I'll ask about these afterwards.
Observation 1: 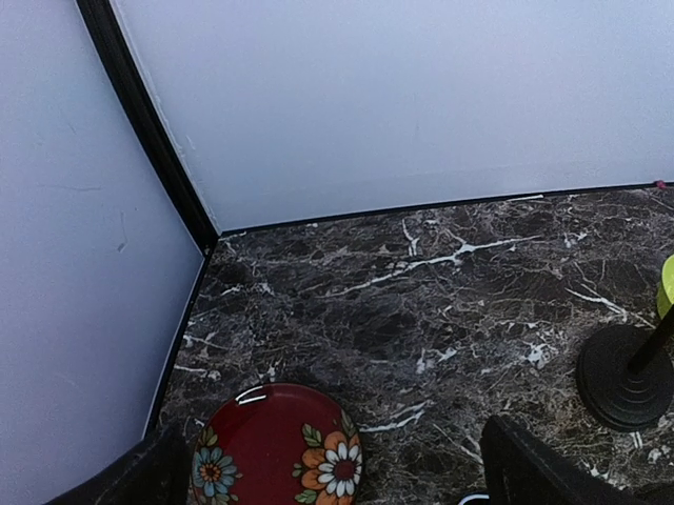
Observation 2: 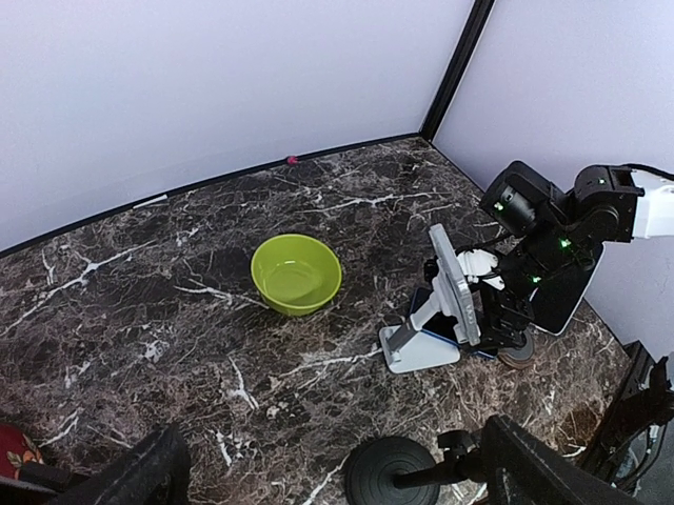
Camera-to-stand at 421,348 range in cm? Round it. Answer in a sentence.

Seen from the camera, the stand at 421,348 lies at a depth of 46 cm.

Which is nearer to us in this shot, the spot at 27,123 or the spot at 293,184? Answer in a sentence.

Of the spot at 27,123 and the spot at 293,184, the one in front from the camera's view is the spot at 27,123.

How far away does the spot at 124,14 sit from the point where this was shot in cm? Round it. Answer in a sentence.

From the lens, the spot at 124,14 is about 33 cm away.

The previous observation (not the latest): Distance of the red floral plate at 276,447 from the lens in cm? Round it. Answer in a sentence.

The camera's distance to the red floral plate at 276,447 comes out to 29 cm.

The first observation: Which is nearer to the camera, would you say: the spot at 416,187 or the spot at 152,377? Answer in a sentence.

Between the spot at 416,187 and the spot at 152,377, the one that comes first in depth is the spot at 152,377.

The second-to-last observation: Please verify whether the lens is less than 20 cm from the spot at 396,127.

No.

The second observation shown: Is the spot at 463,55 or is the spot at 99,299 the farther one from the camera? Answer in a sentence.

Comparing the spot at 99,299 and the spot at 463,55, the more distant object is the spot at 463,55.

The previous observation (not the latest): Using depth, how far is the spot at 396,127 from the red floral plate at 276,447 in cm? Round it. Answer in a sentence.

As the crow flies, the spot at 396,127 to the red floral plate at 276,447 is 40 cm.

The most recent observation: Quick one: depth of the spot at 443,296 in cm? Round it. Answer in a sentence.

The photo places the spot at 443,296 at a depth of 34 cm.

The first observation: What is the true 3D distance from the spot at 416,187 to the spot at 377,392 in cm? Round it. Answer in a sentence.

The spot at 416,187 and the spot at 377,392 sit about 31 cm from each other.

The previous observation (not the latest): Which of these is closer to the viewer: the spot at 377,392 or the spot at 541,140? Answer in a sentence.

Depth-wise, of the spot at 377,392 and the spot at 541,140, the nearer is the spot at 377,392.

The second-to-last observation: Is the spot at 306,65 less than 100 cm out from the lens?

Yes.

